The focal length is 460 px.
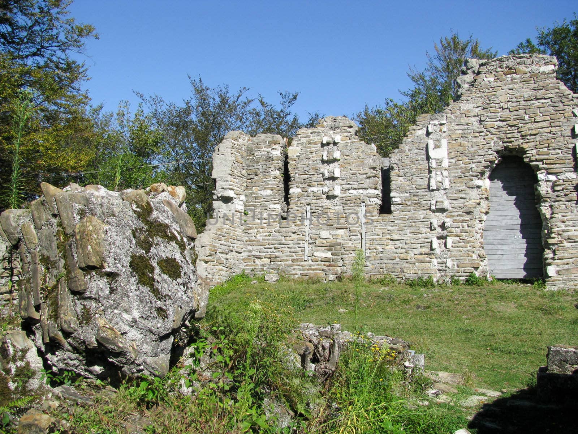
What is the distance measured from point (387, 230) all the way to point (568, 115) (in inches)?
195

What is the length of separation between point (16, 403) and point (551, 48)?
24.5 meters

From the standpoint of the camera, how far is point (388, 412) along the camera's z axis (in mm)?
4461

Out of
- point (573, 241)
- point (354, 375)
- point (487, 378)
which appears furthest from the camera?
point (573, 241)

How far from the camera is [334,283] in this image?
11344mm

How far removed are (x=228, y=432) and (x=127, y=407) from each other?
34.3 inches

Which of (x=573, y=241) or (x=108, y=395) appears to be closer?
(x=108, y=395)

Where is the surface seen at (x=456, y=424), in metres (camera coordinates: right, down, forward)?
(1.62, 2.00, 4.45)

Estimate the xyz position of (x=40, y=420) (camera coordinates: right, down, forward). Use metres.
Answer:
(-1.89, 1.55, 3.51)

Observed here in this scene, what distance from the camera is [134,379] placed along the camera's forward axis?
13.4 ft

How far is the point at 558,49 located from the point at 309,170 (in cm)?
1579

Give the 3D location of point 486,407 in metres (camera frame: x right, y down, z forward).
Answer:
(2.09, 2.02, 4.88)

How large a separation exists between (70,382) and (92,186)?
1.81 meters

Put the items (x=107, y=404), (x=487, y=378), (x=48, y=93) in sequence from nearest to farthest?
(x=107, y=404)
(x=487, y=378)
(x=48, y=93)

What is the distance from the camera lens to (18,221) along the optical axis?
4.50m

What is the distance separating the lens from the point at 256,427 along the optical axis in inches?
159

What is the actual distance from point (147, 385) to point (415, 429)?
98.7 inches

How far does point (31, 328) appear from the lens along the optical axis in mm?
4160

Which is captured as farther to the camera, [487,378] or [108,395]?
[487,378]

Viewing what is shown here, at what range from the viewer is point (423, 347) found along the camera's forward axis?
6977mm

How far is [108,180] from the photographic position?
17.2 m

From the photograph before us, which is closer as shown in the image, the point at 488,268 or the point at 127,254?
the point at 127,254

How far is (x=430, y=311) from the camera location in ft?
30.2
